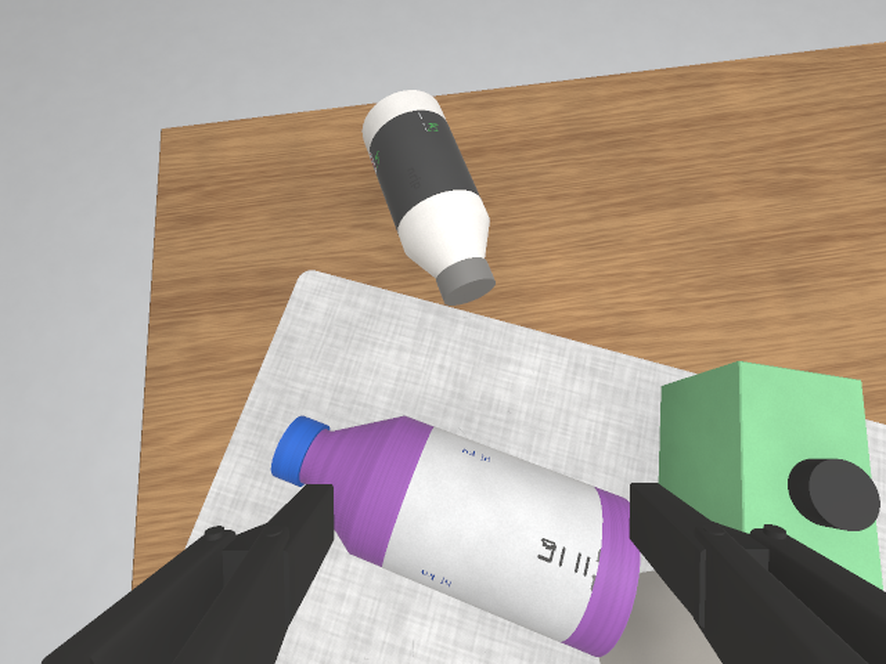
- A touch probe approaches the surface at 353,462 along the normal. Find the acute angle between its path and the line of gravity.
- around 34°
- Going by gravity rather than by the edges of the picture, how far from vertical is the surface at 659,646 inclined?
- around 0°
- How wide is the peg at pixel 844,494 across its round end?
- around 1 in
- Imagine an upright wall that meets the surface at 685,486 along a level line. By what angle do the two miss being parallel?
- around 0°
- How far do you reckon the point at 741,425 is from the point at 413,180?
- around 7 in
